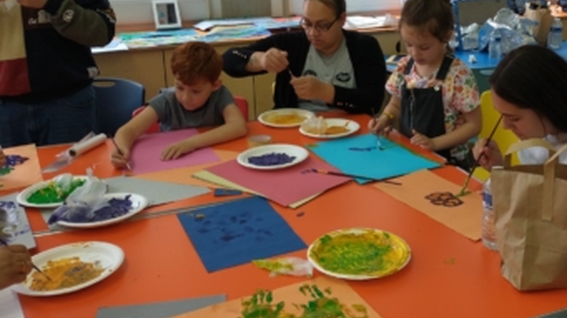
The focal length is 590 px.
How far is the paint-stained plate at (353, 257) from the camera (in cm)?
120.0
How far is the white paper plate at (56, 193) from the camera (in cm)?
151.4
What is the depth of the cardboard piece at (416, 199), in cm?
145.9
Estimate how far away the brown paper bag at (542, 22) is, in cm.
357.8
